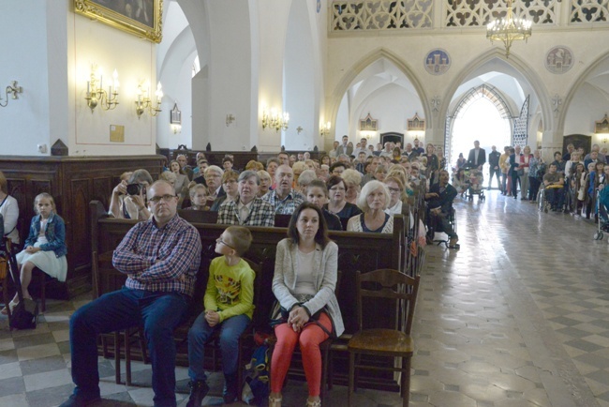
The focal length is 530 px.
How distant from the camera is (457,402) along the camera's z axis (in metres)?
3.60

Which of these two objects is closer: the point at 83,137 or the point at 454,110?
the point at 83,137

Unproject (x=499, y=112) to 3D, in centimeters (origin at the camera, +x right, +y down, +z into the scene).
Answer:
(983, -460, 2670)

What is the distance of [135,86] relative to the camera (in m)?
7.24

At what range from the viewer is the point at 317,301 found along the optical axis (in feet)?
11.4

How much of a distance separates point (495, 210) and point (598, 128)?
11.1 meters

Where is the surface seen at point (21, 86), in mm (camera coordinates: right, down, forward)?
(-3075, -1265, 5754)

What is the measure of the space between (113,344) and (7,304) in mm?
1312

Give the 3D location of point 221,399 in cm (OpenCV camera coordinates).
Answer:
(-57, 134, 362)

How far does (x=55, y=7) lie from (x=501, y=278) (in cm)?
626

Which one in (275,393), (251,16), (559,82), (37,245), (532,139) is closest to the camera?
(275,393)

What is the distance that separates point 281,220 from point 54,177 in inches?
107

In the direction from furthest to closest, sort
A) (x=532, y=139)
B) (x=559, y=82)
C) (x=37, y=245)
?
1. (x=532, y=139)
2. (x=559, y=82)
3. (x=37, y=245)

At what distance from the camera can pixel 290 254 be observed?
3686 millimetres

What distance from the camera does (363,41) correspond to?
18.7 meters

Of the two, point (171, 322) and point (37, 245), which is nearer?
point (171, 322)

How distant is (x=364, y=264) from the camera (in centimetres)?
388

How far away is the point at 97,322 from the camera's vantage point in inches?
138

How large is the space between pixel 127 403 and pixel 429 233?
22.9 ft

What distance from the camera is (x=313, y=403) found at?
3.29 m

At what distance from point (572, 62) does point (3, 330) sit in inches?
705

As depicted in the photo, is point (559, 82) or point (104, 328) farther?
point (559, 82)

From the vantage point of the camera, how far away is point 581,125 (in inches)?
891
